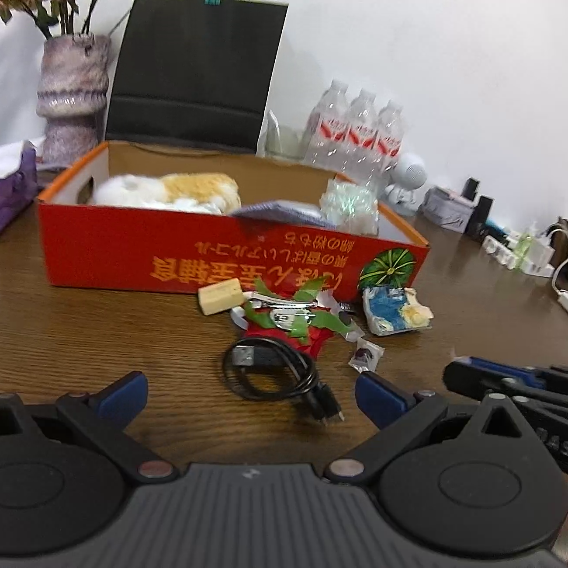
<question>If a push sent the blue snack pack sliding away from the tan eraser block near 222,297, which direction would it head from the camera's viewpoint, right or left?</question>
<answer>right</answer>
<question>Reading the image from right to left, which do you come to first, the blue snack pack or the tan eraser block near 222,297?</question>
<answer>the blue snack pack</answer>
